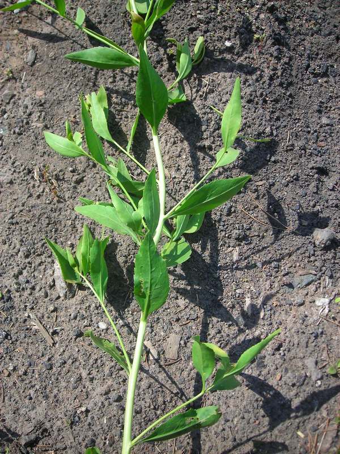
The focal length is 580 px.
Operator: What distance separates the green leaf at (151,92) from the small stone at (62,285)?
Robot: 16.7 cm
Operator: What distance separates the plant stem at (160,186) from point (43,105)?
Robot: 13.1 cm
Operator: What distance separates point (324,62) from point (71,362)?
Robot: 31.8 cm
